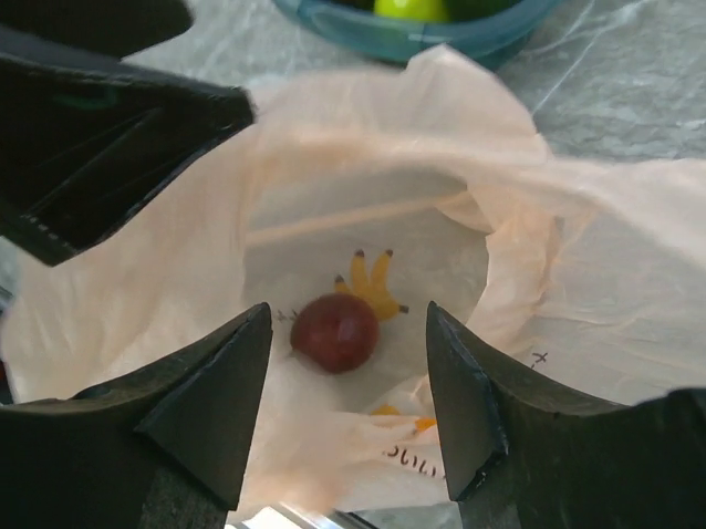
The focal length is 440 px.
the dark red round fruit near 333,332 observed depth ... 31.7 centimetres.
the spot at 339,211 range from camera ... 35.7 centimetres.
the spot at 123,120 depth from viewpoint ... 13.4 centimetres.
the spot at 326,226 camera depth ... 36.5 centimetres.
the spot at 123,120 ↔ the dark red round fruit near 333,332 distance ... 21.3 centimetres.
true distance the spot at 326,226 to the spot at 339,211 ... 1.7 centimetres.
